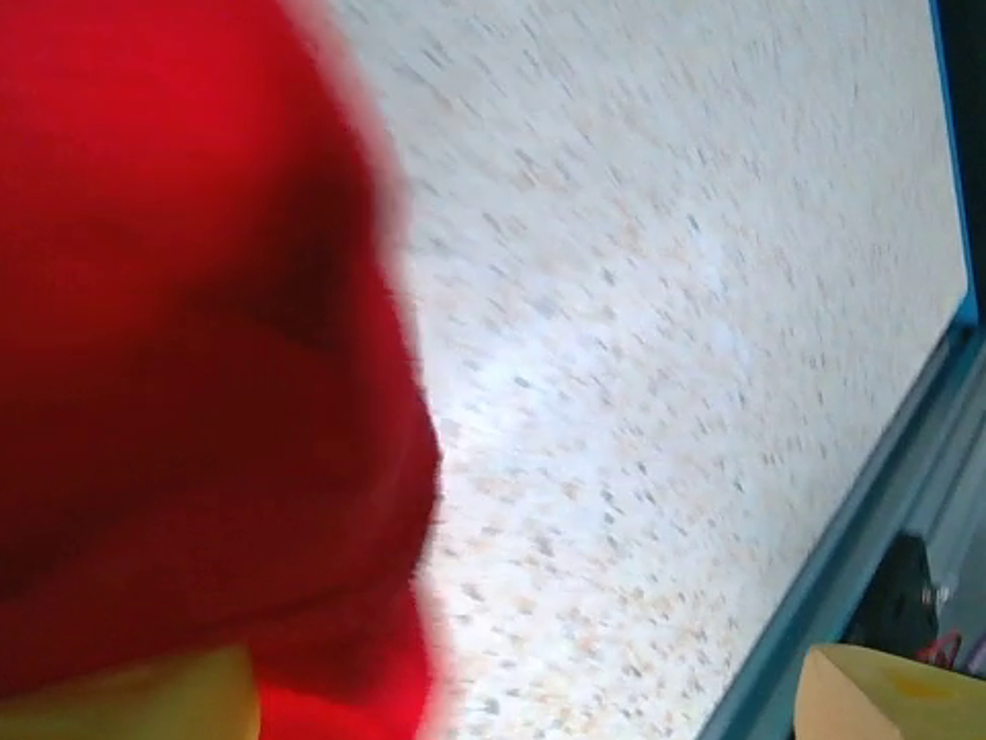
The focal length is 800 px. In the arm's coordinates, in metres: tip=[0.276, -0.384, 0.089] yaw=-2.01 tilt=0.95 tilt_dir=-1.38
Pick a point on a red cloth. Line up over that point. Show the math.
Red cloth: pixel (105, 271)
Where the gripper would land: (222, 592)
Gap right in the image ≈ -0.023 m
Gap up in the image ≈ 0.053 m
Image right, in the arm's axes = (cos(yaw), sin(yaw)) = (cos(-2.01), sin(-2.01)) = (-0.425, -0.905)
Image up, in the arm's axes = (-sin(yaw), cos(yaw)) = (0.905, -0.425)
Move = gap right × image right + gap up × image up = -0.023 × (-0.425, -0.905) + 0.053 × (0.905, -0.425) = (0.058, -0.002) m
Target = tip + move = (0.276, -0.384) + (0.058, -0.002) = (0.334, -0.386) m
Distance to move = √(0.058² + (-0.002)²) = 0.058 m
Lined up already (within 0.02 m)? 0.058 ≥ 0.02, so no
